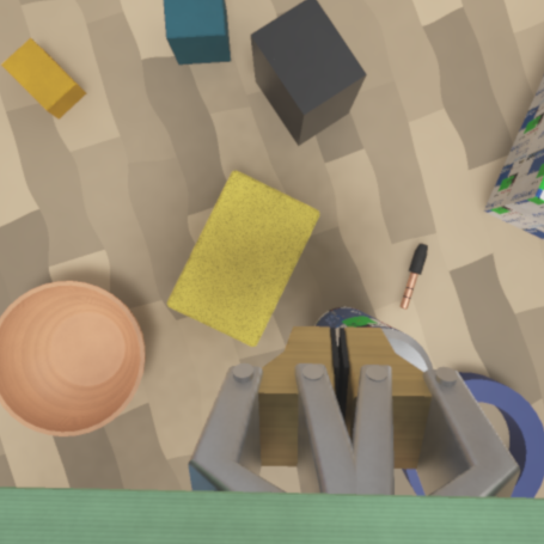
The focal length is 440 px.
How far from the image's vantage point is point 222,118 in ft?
1.147

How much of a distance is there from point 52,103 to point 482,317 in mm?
373

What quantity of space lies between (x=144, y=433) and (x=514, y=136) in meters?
0.382

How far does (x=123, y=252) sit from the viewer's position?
1.153ft

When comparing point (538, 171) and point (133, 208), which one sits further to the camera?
point (133, 208)

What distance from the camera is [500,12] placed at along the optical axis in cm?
34.7

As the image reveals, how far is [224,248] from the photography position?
0.315 metres

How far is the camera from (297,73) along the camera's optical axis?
0.277 m

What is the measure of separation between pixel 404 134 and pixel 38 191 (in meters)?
0.295

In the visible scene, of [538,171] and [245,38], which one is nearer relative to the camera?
[538,171]

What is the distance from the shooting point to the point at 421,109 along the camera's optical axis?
34.8cm

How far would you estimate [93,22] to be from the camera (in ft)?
1.149

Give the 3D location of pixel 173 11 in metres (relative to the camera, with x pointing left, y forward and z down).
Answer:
(0.069, 0.307, -0.185)

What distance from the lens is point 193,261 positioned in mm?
315

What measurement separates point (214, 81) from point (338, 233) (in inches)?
6.23

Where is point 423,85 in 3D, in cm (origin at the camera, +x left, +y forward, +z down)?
(-12.5, 34.8, -15.4)
